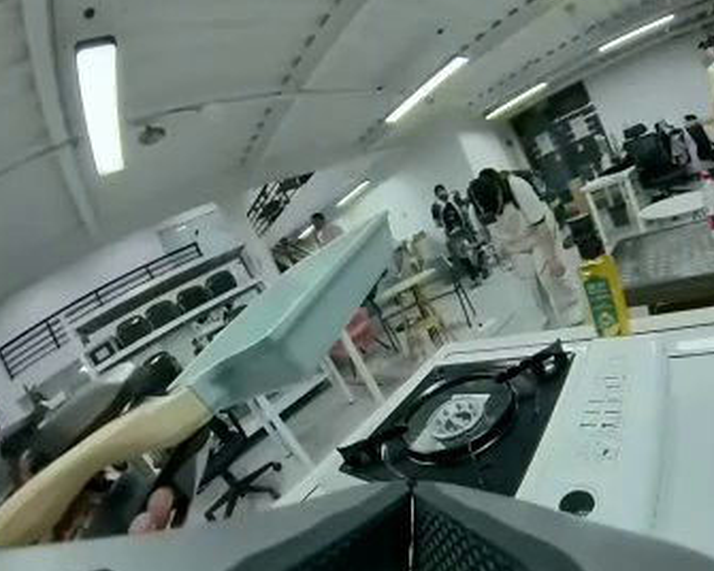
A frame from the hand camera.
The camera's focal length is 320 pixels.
Query: Where in the image do you see a burner, and how far from the camera (in m)? It may not be in the frame, in which case answer "skip".
Result: 457,414, 0.32 m
